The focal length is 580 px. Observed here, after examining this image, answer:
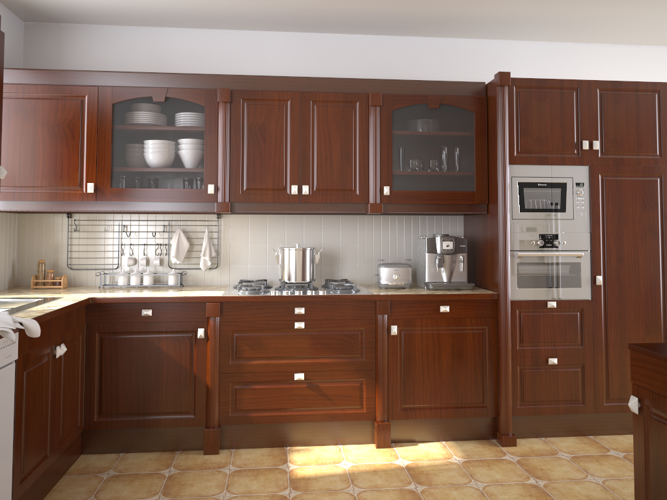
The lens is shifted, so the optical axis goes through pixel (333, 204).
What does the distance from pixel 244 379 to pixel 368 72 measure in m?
2.06

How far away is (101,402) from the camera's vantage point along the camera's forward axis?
296cm

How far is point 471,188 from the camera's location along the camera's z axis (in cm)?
334

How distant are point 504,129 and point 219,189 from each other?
160 centimetres

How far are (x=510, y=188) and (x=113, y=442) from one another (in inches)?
99.6

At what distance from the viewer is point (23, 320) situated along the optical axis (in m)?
2.10

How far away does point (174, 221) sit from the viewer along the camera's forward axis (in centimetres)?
358

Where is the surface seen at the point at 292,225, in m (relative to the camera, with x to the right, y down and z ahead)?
(-0.26, 0.14, 3.68)

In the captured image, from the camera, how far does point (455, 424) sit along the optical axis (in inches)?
125

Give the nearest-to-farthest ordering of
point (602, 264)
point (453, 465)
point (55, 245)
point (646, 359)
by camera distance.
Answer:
point (646, 359) < point (453, 465) < point (602, 264) < point (55, 245)

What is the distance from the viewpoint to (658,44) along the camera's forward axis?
3976 mm

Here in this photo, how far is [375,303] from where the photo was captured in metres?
3.13

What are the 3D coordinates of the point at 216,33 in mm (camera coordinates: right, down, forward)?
(-749, -1093, 3689)

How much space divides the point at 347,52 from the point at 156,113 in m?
1.32

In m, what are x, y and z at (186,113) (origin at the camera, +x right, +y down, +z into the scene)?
(-0.81, -0.50, 3.19)

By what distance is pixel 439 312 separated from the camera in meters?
3.16

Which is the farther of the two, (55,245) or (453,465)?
(55,245)

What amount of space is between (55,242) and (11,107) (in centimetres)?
87

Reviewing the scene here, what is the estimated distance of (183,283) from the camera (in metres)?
3.59

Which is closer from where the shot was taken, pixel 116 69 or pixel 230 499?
pixel 230 499

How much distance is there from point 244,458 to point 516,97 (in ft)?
7.99

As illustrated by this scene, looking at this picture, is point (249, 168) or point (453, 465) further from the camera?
point (249, 168)

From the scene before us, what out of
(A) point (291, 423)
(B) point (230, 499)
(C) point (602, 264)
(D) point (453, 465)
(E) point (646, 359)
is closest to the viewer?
(E) point (646, 359)
